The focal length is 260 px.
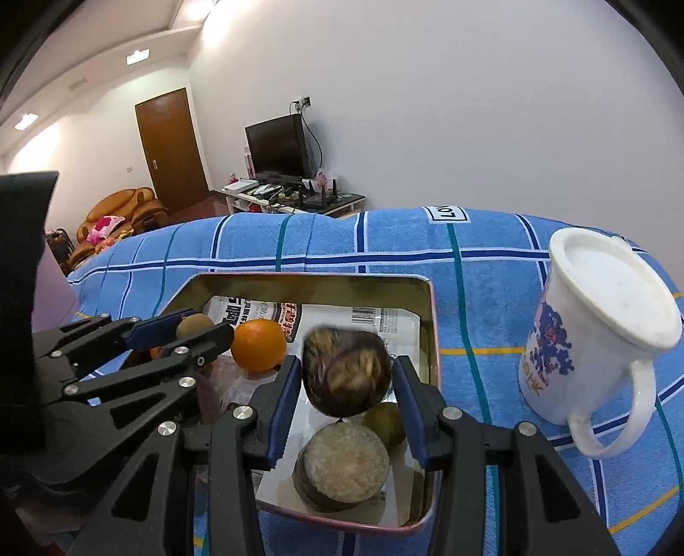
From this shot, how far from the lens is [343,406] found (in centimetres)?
10.2

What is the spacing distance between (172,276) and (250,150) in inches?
83.15

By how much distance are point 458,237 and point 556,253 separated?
0.106 meters

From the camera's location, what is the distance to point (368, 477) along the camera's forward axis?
3.50 inches

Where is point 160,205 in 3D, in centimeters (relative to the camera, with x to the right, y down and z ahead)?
(-235.4, -113.7, 257.9)

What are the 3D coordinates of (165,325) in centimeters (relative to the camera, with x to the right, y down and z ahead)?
(-11.7, 2.0, 14.1)

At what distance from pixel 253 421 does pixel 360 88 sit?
4.879ft

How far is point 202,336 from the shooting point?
131 mm

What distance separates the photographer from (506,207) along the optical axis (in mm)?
892

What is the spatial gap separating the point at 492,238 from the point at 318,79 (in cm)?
162.5

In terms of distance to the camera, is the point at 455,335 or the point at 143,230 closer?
the point at 455,335

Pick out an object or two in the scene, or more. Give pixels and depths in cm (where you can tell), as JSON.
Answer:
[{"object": "cut-topped chestnut", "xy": [342, 461], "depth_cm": 9.2}, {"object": "white printed mug", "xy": [599, 337]}, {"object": "dark brown water chestnut", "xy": [347, 372]}]

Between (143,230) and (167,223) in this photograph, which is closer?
(143,230)

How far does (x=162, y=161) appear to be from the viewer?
2.973 meters

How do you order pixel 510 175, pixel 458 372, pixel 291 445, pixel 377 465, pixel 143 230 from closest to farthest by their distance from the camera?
pixel 377 465 < pixel 291 445 < pixel 458 372 < pixel 510 175 < pixel 143 230

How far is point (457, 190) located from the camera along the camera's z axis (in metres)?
1.031

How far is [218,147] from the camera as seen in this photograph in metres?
2.767

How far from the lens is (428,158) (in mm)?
1045
